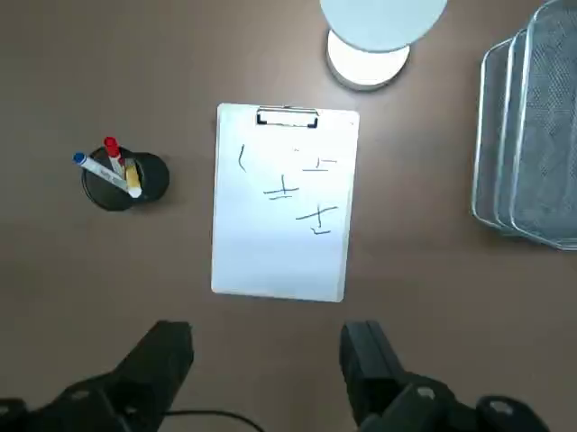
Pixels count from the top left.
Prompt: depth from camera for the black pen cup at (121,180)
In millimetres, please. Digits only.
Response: 509

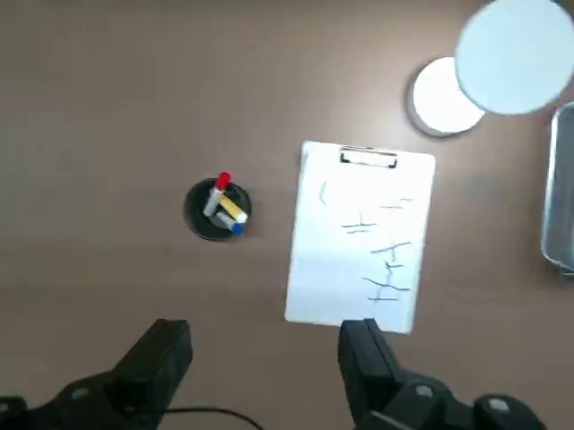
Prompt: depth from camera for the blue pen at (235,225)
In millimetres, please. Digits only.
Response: 472

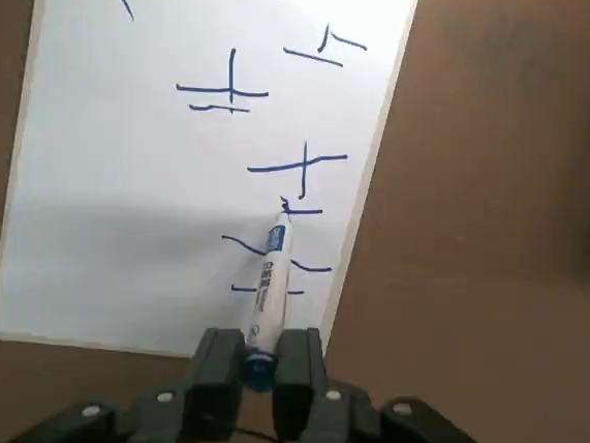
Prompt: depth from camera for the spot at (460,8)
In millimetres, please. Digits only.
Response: 281

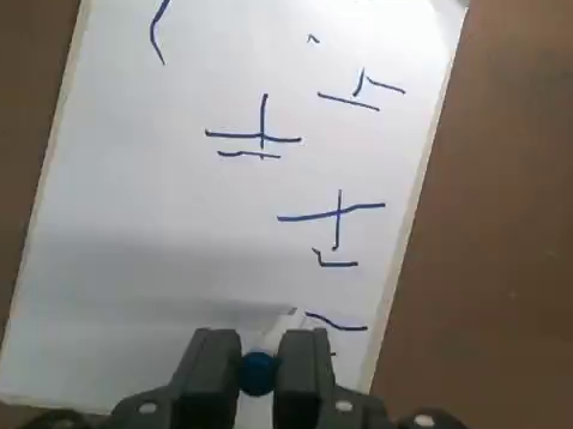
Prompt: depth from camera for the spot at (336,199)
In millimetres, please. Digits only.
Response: 288

